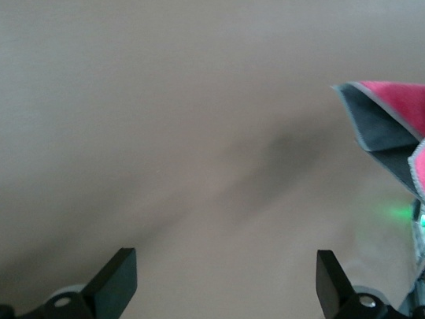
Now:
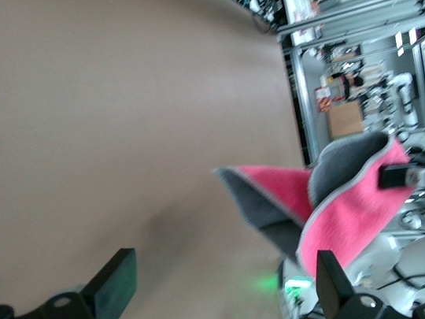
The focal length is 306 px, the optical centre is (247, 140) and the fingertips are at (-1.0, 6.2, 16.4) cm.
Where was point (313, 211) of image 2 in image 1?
out of view
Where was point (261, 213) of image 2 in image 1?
[378, 133]
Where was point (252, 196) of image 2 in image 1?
[370, 114]
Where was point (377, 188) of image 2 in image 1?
out of view
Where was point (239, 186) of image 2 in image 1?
[358, 103]
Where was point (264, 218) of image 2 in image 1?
[381, 139]
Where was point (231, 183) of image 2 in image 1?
[349, 101]
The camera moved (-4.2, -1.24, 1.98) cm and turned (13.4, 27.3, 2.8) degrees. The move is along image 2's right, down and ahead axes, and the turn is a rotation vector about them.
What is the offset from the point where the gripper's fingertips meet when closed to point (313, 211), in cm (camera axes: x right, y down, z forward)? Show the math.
In image 1: out of view, so can't triangulate
Depth ≈ 27.6 cm
Right of the camera = (x − centre x) × depth ÷ focal length = (313 − 247) × 27.6 ÷ 306 = 6.0 cm
Down from the camera = (y − centre y) × depth ÷ focal length = (211 − 140) × 27.6 ÷ 306 = 6.4 cm
Offset = (right, down, depth) − fingertips = (6.0, 6.4, 27.6) − (-1.0, 6.2, 16.4) = (7.0, 0.2, 11.2) cm
Is that point where the fingertips would close? no
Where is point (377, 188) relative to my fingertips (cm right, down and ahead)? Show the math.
In image 1: out of view, so can't triangulate
Depth ≈ 27.8 cm
Right of the camera = (x − centre x) × depth ÷ focal length = (377 − 247) × 27.8 ÷ 306 = 11.8 cm
Down from the camera = (y − centre y) × depth ÷ focal length = (188 − 140) × 27.8 ÷ 306 = 4.4 cm
Offset = (right, down, depth) − fingertips = (11.8, 4.4, 27.8) − (-1.0, 6.2, 16.4) = (12.8, -1.8, 11.4) cm
Is that point where the fingertips would close? no
